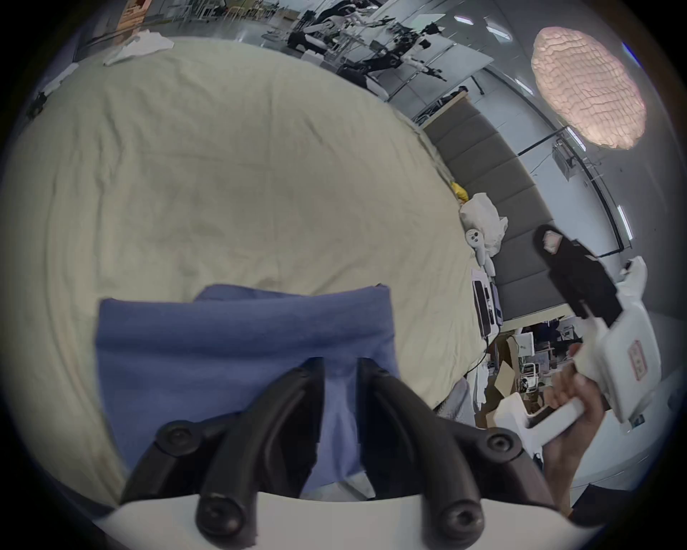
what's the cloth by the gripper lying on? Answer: a bed with a pale green sheet
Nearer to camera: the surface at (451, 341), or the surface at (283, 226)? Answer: The surface at (283, 226)
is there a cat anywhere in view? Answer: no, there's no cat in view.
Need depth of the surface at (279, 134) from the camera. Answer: About 249 mm
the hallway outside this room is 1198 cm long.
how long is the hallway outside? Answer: the hallway outside is 1198 cm long.
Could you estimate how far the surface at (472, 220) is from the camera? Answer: About 601 mm
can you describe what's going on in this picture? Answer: a black gripper is reaching over a piece of blue fabric laid on a bed with a pale green sheet. on the right, a hand is holding another white and black gripper-like device. the background looks like an indoor workspace with robot arms, a grey padded headboard and ceiling lights.
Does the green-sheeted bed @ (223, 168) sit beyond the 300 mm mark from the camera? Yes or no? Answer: No
